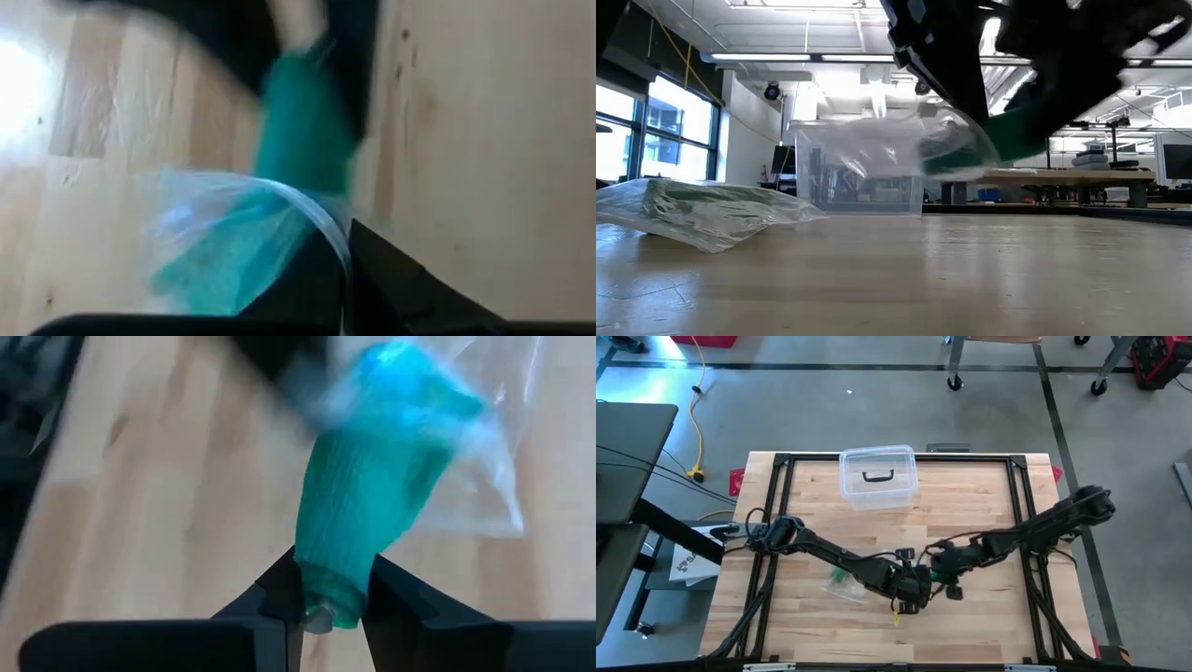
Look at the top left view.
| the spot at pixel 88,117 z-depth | 26 centimeters. |
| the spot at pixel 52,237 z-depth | 25 centimeters. |
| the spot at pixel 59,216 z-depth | 25 centimeters. |
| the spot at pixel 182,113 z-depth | 24 centimeters. |
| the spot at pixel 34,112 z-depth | 27 centimeters. |
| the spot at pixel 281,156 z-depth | 11 centimeters. |
